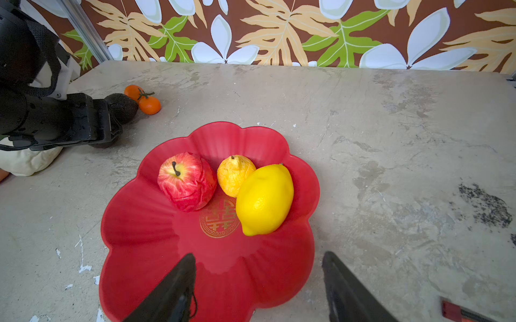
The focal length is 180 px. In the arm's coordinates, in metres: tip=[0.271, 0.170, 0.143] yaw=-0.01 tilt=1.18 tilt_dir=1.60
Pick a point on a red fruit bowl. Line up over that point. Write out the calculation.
Red fruit bowl: at (253, 272)
Spot straight below the gripper: (266, 290)
Offset right in the image ≈ -0.015 m
Offset up in the image ≈ 0.019 m
Image right, in the arm's axes = (cos(yaw), sin(yaw)) = (cos(-0.01), sin(-0.01)) = (1.000, -0.010)
Image up, in the arm's axes = (-sin(yaw), cos(yaw)) = (0.010, 1.000)
Move = offset right * image right + offset up * image up = -0.015 * (1.000, -0.010) + 0.019 * (0.010, 1.000) = (-0.015, 0.019) m
Target = tip + move = (0.271, 0.170) + (-0.015, 0.019) = (0.256, 0.189) m
Distance to move = sqrt((-0.015)^2 + 0.019^2) = 0.024 m
Already lined up (within 0.02 m)? 0.024 >= 0.02, so no
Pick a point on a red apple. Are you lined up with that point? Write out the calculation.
Red apple: at (187, 178)
Spot straight below the gripper: (266, 290)
Offset right in the image ≈ -0.090 m
Offset up in the image ≈ 0.105 m
Image right, in the arm's axes = (cos(yaw), sin(yaw)) = (cos(-0.01), sin(-0.01)) = (1.000, -0.010)
Image up, in the arm's axes = (-sin(yaw), cos(yaw)) = (0.010, 1.000)
Move = offset right * image right + offset up * image up = -0.090 * (1.000, -0.010) + 0.105 * (0.010, 1.000) = (-0.089, 0.106) m
Target = tip + move = (0.271, 0.170) + (-0.089, 0.106) = (0.182, 0.276) m
Distance to move = sqrt((-0.089)^2 + 0.106^2) = 0.138 m
Lined up (within 0.02 m)? 0.138 >= 0.02, so no
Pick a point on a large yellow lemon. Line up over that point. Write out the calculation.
Large yellow lemon: at (266, 195)
Spot straight below the gripper: (266, 290)
Offset right in the image ≈ 0.004 m
Offset up in the image ≈ 0.078 m
Image right, in the arm's axes = (cos(yaw), sin(yaw)) = (cos(-0.01), sin(-0.01)) = (1.000, -0.010)
Image up, in the arm's axes = (-sin(yaw), cos(yaw)) = (0.010, 1.000)
Move = offset right * image right + offset up * image up = 0.004 * (1.000, -0.010) + 0.078 * (0.010, 1.000) = (0.005, 0.078) m
Target = tip + move = (0.271, 0.170) + (0.005, 0.078) = (0.276, 0.248) m
Distance to move = sqrt(0.005^2 + 0.078^2) = 0.078 m
Already lined up (within 0.02 m)? 0.078 >= 0.02, so no
